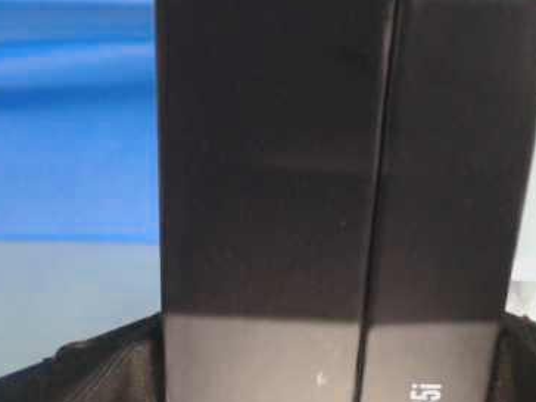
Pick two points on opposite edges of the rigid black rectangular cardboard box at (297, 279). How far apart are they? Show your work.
True size ≈ 5.1 cm
Edge pixels: (162, 279), (508, 279)
Apparent size = 508 - 162 = 346 px
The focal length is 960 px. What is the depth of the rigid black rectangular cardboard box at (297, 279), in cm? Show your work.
Depth = focal length · true size / apparent size = 960 · 5.1 / 346 = 14.2 cm
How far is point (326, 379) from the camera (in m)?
0.15
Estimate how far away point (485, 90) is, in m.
0.12
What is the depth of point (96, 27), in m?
0.39
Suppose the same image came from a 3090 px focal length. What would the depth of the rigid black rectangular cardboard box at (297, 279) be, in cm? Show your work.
Depth = focal length · true size / apparent size = 3090 · 5.1 / 346 = 45.5 cm
